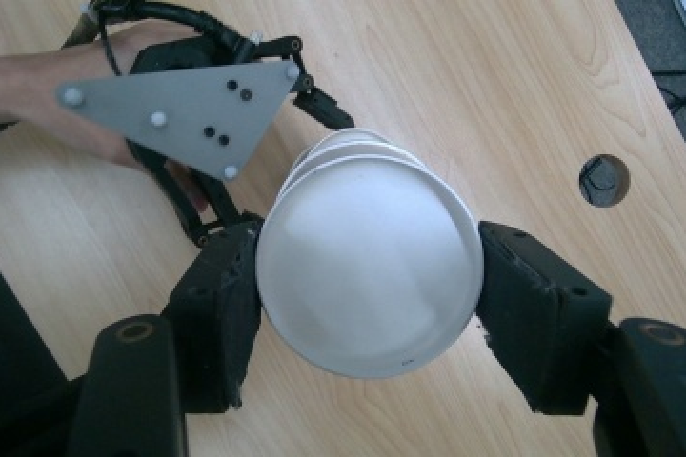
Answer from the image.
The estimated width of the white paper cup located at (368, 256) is 0.050 m.
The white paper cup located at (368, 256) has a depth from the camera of 0.091 m.
